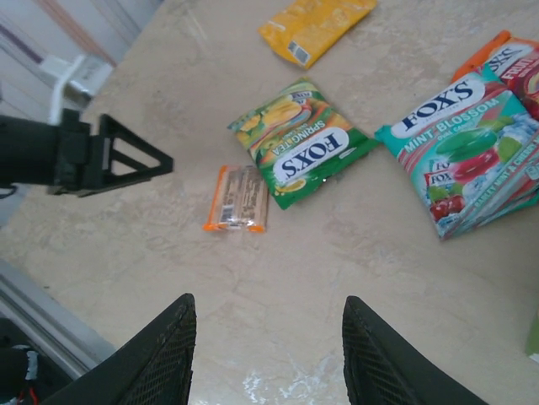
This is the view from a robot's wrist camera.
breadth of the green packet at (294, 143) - 0.121 m.
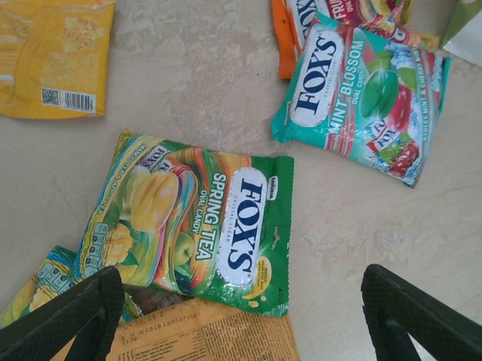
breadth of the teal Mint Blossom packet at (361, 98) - 0.141 m.
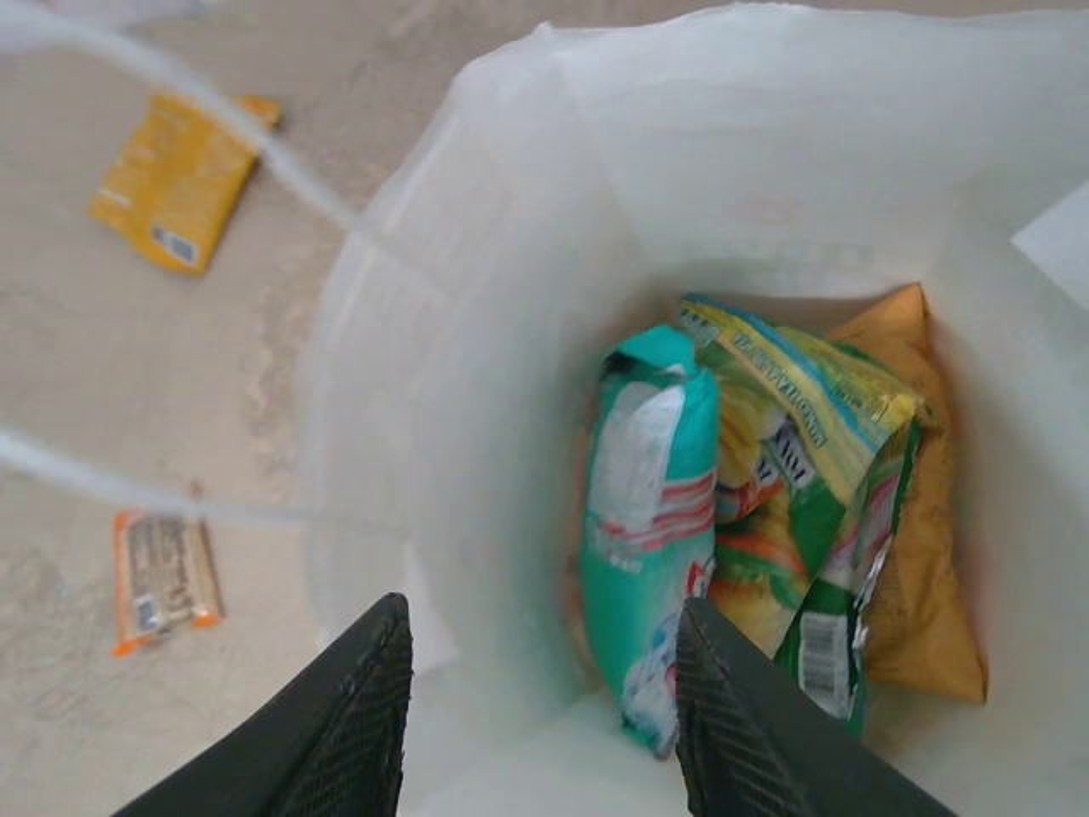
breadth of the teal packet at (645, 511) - 0.051 m.
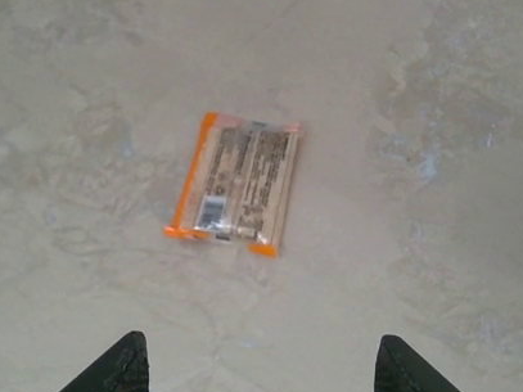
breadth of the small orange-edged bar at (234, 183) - 0.073 m.
